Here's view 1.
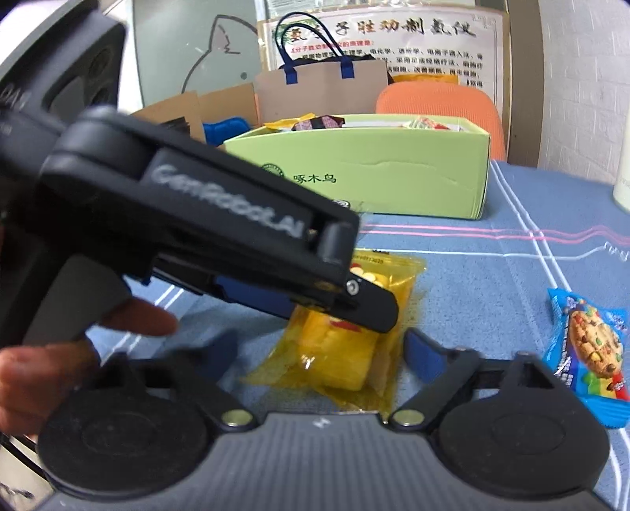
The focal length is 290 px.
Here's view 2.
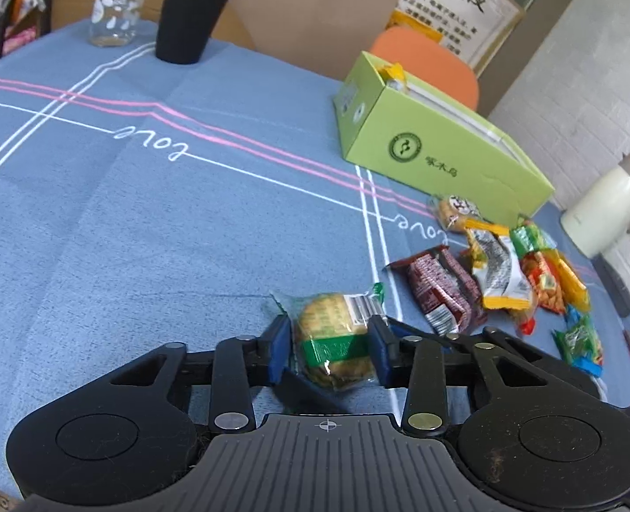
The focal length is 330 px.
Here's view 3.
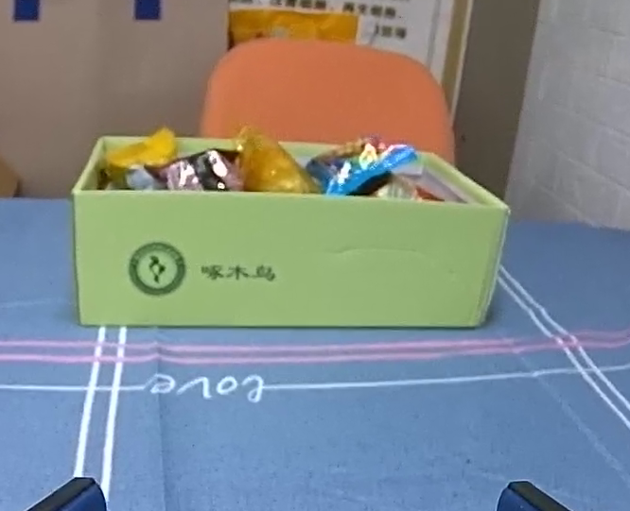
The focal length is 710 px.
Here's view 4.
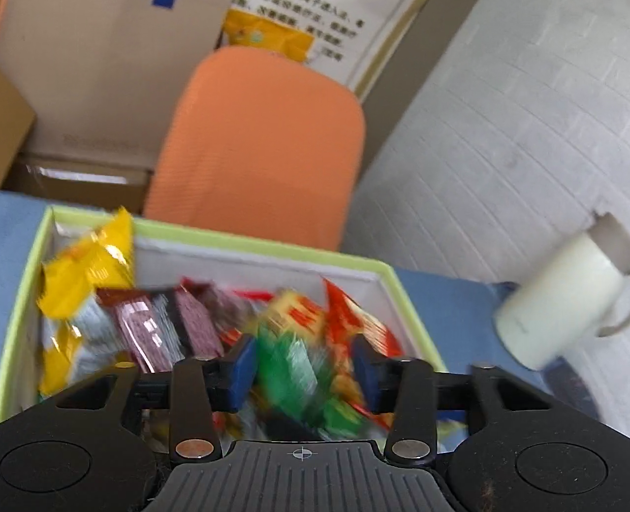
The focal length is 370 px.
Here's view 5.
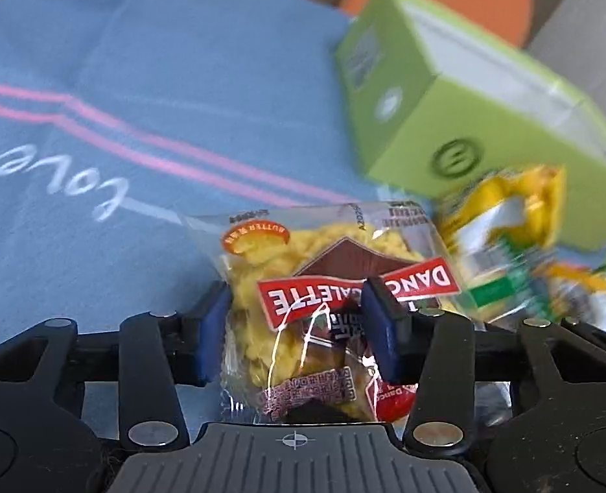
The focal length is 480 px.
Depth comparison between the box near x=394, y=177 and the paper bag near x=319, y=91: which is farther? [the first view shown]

The paper bag.

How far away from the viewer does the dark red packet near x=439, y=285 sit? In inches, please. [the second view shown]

Approximately 8.5in.

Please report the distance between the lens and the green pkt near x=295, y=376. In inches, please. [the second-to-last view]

Approximately 8.0in.

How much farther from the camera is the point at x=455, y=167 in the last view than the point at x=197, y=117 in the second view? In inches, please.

1.7in.

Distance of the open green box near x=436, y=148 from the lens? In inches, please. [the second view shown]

Approximately 12.3in.

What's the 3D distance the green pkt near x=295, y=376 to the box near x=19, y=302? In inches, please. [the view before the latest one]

Approximately 6.2in.

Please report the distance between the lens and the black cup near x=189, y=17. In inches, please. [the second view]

Approximately 11.2in.

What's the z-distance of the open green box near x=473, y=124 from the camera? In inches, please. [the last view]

Approximately 11.1in.

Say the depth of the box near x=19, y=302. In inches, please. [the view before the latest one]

Approximately 5.4in.

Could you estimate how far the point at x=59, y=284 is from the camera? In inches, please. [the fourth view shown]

Approximately 6.2in.

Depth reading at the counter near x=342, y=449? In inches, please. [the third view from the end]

Approximately 13.6in.

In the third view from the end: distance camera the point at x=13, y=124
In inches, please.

Approximately 37.6in.

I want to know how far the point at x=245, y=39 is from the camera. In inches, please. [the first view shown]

Approximately 38.3in.

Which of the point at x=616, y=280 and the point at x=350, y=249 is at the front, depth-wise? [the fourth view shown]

The point at x=616, y=280.

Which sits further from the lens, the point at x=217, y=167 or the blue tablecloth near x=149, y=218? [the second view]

The point at x=217, y=167.

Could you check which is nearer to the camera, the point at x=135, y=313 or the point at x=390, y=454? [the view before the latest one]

The point at x=390, y=454.

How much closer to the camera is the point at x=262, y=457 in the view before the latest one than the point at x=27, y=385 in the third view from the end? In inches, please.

12.0in.

